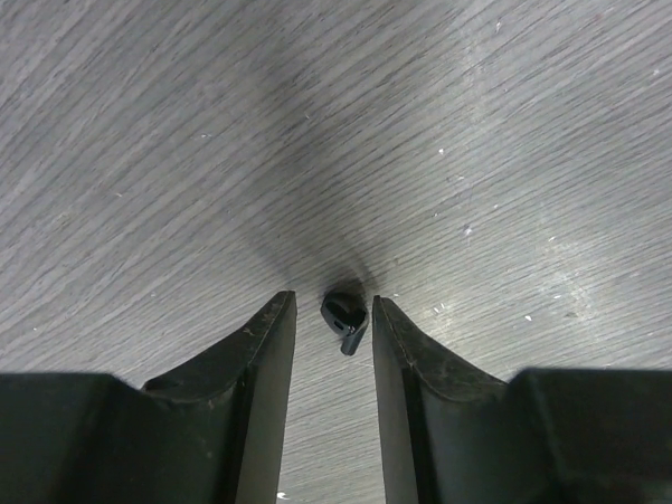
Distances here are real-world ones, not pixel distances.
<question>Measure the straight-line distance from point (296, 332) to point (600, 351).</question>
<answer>0.120m</answer>
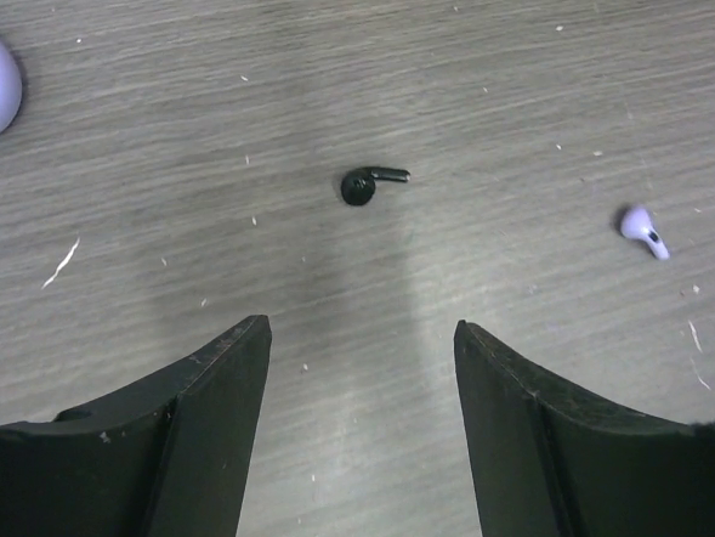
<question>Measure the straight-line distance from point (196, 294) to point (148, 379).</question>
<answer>0.121m</answer>
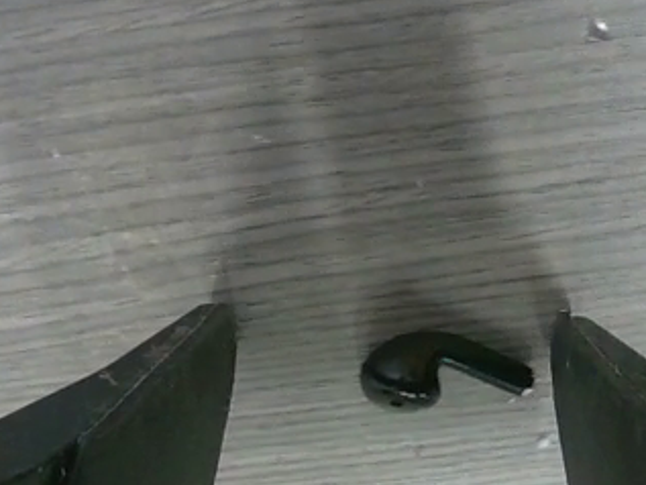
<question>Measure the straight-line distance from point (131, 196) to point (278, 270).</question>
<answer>0.029m</answer>
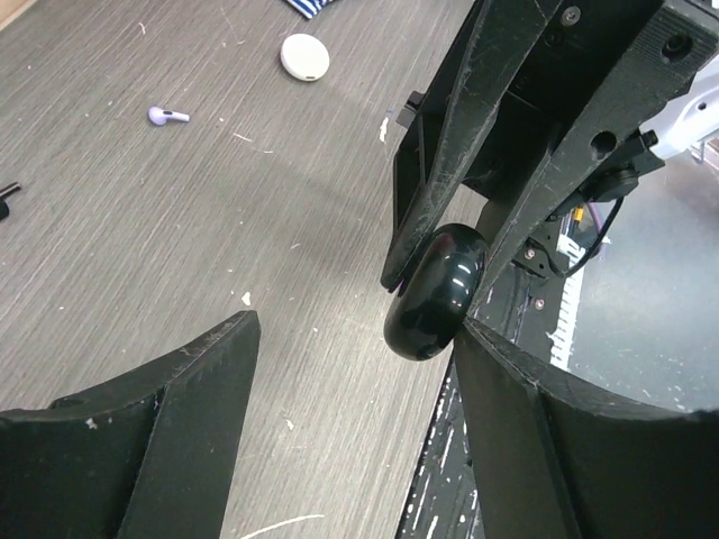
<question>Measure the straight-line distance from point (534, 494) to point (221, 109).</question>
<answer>0.411m</answer>
